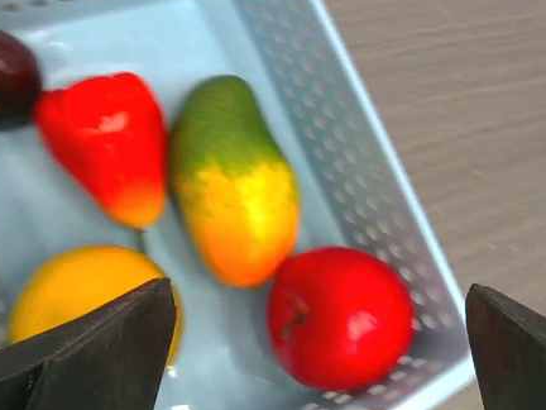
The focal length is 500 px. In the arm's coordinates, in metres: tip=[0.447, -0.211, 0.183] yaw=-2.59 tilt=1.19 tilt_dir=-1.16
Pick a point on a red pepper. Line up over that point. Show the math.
Red pepper: at (103, 128)
Going straight down, the gripper lands at: (231, 332)
Gap right in the image ≈ -0.077 m
Gap up in the image ≈ 0.085 m
Image right, in the arm's axes = (cos(yaw), sin(yaw)) = (cos(-2.59), sin(-2.59)) = (-0.852, -0.524)
Image up, in the arm's axes = (-sin(yaw), cos(yaw)) = (0.524, -0.852)
Move = gap right × image right + gap up × image up = -0.077 × (-0.852, -0.524) + 0.085 × (0.524, -0.852) = (0.110, -0.032) m
Goal = tip + move = (0.447, -0.211) + (0.110, -0.032) = (0.557, -0.243) m
Distance to move = √(0.110² + (-0.032)²) = 0.115 m
Already lined up (within 0.02 m)? 0.115 ≥ 0.02, so no
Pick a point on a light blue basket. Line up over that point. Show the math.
Light blue basket: at (178, 8)
Going straight down, the gripper lands at: (231, 332)
Gap right in the image ≈ -0.049 m
Gap up in the image ≈ 0.204 m
Image right, in the arm's axes = (cos(yaw), sin(yaw)) = (cos(-2.59), sin(-2.59)) = (-0.852, -0.524)
Image up, in the arm's axes = (-sin(yaw), cos(yaw)) = (0.524, -0.852)
Move = gap right × image right + gap up × image up = -0.049 × (-0.852, -0.524) + 0.204 × (0.524, -0.852) = (0.149, -0.148) m
Goal = tip + move = (0.447, -0.211) + (0.149, -0.148) = (0.596, -0.359) m
Distance to move = √(0.149² + (-0.148)²) = 0.210 m
Already lined up (within 0.02 m)? 0.210 ≥ 0.02, so no
